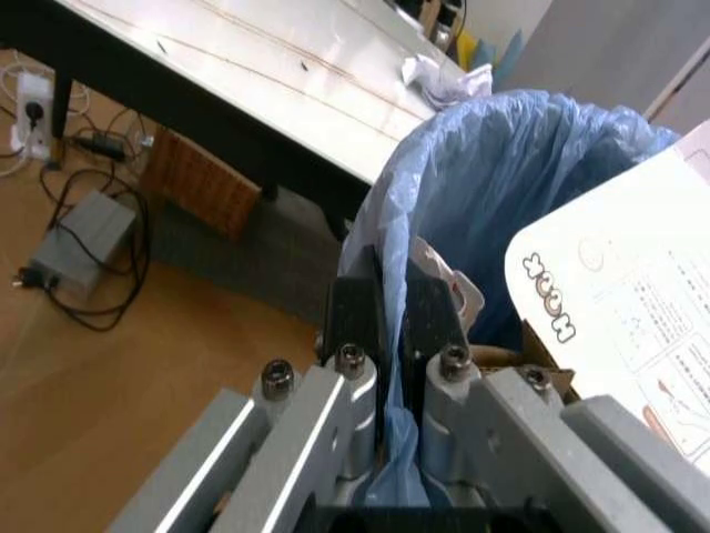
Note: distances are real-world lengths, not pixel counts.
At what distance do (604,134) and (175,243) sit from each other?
1.134 metres

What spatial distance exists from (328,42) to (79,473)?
793 millimetres

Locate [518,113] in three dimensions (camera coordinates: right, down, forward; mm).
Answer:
(79, -56, 169)

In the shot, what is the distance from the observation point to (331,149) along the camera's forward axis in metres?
0.334

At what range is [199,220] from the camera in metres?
1.115

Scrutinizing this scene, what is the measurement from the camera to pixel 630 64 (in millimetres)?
1315

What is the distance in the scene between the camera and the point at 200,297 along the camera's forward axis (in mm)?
1103

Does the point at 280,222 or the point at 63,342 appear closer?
the point at 63,342

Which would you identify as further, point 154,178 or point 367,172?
point 154,178

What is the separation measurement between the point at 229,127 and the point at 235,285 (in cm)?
93.4

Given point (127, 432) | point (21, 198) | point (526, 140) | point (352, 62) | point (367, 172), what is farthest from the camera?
point (21, 198)

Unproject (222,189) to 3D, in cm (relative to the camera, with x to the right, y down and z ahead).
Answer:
(-38.1, -18.1, 106.2)

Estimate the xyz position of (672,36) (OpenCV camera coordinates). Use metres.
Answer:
(1.081, -0.593, 1.202)

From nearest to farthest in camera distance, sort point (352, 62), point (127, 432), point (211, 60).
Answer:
point (211, 60), point (352, 62), point (127, 432)

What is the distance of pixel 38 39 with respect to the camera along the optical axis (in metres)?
0.251

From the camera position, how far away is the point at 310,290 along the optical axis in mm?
1281

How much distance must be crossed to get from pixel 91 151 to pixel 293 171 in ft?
3.854

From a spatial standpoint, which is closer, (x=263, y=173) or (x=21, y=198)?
(x=263, y=173)

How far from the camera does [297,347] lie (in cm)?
120.8

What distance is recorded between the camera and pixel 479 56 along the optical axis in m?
2.314

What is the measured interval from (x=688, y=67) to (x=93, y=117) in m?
1.959

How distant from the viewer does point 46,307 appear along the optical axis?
86.0 centimetres

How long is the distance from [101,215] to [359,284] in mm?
1149
